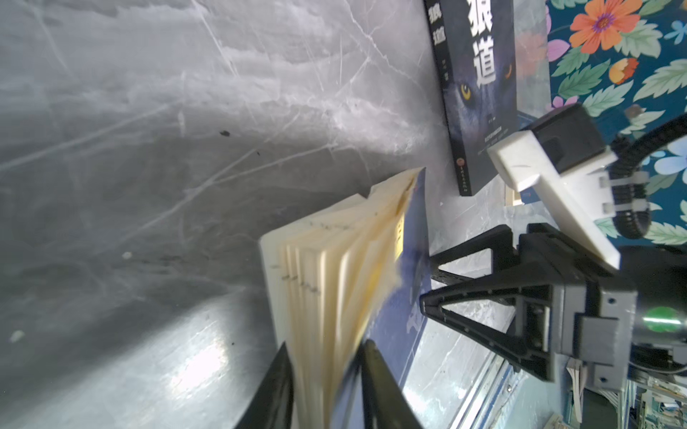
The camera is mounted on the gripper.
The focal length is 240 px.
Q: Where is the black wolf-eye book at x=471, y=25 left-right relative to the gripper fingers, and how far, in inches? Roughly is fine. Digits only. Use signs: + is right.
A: +6
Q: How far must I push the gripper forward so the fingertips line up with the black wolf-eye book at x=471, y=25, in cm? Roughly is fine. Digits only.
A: 24
